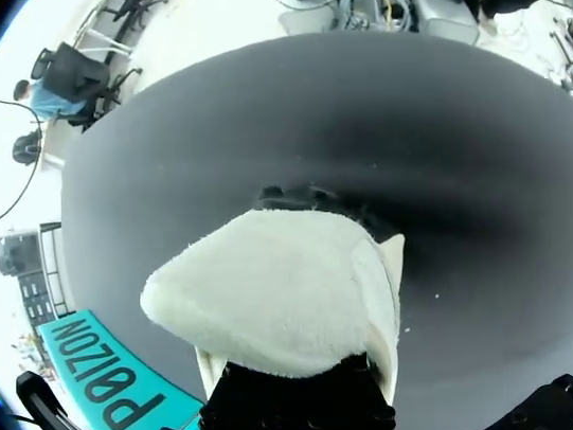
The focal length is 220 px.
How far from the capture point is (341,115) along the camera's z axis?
0.13m

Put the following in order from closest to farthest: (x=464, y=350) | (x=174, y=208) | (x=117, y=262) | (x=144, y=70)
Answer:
1. (x=464, y=350)
2. (x=174, y=208)
3. (x=117, y=262)
4. (x=144, y=70)

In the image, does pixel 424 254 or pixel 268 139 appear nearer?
pixel 424 254

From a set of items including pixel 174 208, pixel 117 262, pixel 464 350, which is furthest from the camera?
pixel 117 262

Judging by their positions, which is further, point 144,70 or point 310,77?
point 144,70

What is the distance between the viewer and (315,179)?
0.14 m

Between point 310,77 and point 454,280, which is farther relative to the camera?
point 310,77

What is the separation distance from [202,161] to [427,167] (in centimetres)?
16.4

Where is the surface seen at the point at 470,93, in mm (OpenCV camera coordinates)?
(124, -85, 97)

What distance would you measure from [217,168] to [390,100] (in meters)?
0.13

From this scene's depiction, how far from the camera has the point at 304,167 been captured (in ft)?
0.46

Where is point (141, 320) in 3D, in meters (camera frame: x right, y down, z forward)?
(-0.195, 0.137, 0.227)

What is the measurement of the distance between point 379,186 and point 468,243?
0.07 meters

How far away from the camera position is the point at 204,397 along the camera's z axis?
0.20 meters

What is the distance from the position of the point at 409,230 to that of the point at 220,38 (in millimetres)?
1572

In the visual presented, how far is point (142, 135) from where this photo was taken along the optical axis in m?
0.21

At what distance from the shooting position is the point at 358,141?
0.420ft

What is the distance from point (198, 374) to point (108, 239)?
219mm

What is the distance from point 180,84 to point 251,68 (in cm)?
8.8

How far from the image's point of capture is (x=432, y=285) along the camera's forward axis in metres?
0.11

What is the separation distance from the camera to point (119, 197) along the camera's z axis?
0.23m

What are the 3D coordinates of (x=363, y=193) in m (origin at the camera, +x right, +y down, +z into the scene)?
(0.046, -0.013, 0.128)

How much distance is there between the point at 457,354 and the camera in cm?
10.4
